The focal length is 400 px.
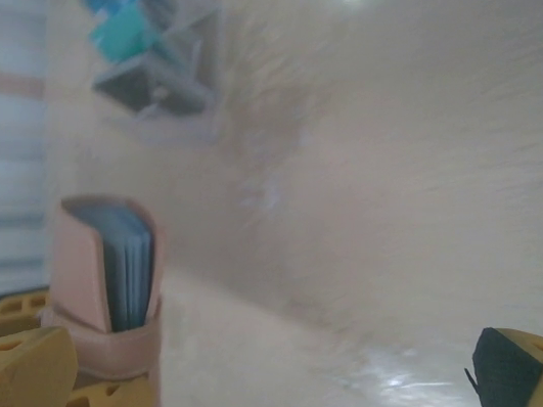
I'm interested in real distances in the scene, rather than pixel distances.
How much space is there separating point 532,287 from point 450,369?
0.158ft

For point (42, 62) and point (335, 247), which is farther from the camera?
point (42, 62)

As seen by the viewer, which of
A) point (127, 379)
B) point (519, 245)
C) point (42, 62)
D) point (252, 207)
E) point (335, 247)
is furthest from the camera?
point (42, 62)

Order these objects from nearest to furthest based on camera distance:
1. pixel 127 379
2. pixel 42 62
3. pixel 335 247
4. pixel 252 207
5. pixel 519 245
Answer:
pixel 519 245 → pixel 127 379 → pixel 335 247 → pixel 252 207 → pixel 42 62

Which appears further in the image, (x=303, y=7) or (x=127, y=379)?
(x=303, y=7)

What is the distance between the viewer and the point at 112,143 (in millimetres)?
428

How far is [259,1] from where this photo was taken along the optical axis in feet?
0.829

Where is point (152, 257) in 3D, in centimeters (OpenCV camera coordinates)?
(-4.8, 2.2, 16.2)

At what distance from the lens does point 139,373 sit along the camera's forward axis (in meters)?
0.167

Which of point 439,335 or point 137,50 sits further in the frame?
point 137,50

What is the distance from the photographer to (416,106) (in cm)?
17.5

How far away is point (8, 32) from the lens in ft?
2.144

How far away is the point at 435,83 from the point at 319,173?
0.073 meters

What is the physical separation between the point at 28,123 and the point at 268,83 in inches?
23.61

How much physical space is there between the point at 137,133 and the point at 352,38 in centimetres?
25.1

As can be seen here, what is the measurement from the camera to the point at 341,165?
20.6cm

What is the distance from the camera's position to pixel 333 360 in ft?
0.689

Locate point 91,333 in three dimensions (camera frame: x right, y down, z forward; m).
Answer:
(-0.071, 0.051, 0.159)

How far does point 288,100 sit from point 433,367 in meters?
0.155

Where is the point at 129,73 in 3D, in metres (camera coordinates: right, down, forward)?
(-0.095, -0.087, 0.267)

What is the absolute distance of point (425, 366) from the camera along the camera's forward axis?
6.80 inches

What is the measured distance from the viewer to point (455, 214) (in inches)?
6.43

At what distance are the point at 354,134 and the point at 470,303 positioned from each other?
9.3cm
